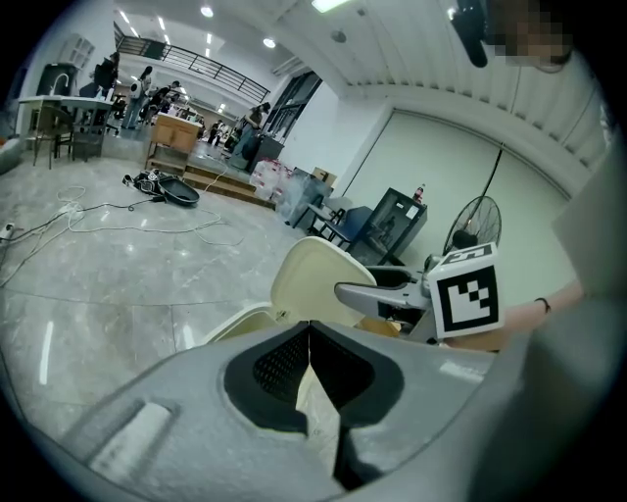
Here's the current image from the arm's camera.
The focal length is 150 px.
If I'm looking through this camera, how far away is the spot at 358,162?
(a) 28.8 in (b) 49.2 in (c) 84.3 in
c
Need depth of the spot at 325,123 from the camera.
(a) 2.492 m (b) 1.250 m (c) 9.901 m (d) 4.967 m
a
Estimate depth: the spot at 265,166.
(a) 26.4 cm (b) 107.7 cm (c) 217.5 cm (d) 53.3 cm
c
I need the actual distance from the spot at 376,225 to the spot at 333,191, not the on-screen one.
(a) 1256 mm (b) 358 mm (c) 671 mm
a
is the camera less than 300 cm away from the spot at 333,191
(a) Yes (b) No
a
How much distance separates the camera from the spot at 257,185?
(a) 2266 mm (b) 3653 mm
a
